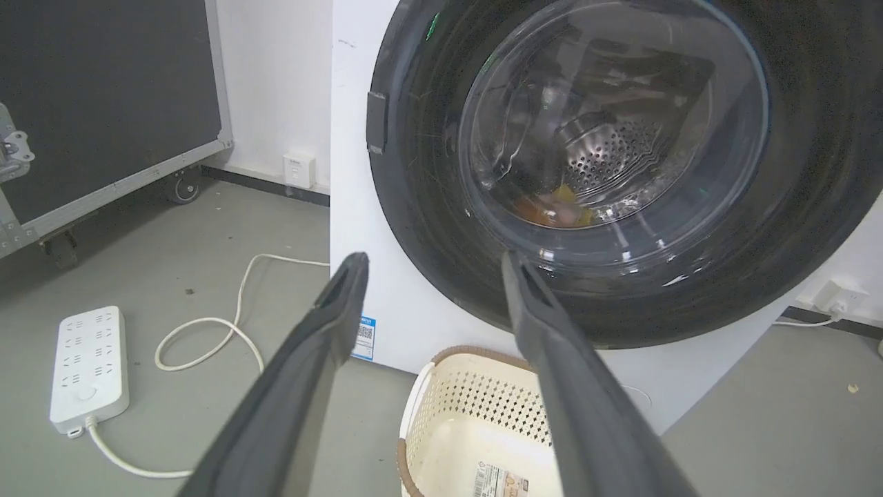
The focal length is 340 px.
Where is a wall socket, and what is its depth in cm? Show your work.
Pixel: (299, 163)
Edge pixels: (299, 153), (299, 187)
Apparent size = 187 - 153 = 34 px
True size ~ 11.1 cm
Distance = focal length * true size / apparent size = 340 * 11.1 / 34 = 111.0 cm
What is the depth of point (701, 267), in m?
0.367
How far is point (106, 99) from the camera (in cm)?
67.9
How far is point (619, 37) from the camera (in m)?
0.326
